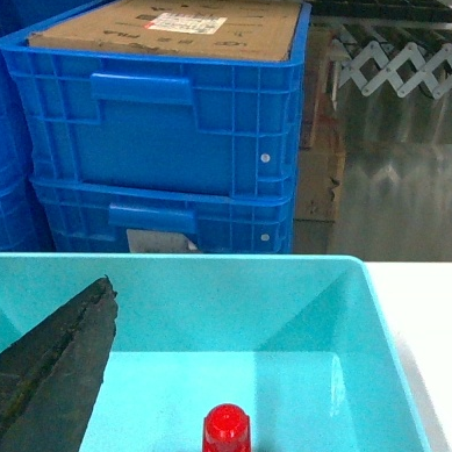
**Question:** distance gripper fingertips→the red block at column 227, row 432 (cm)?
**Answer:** It's 22.0 centimetres.

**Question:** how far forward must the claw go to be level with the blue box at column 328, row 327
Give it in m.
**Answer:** 0.206 metres in the pointing direction.

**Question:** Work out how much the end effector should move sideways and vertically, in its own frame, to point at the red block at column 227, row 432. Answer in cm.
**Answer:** It's 3.3 centimetres left and 19.7 centimetres down in the gripper's frame.

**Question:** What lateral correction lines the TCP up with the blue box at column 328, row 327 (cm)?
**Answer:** Probably 4.1 centimetres right.

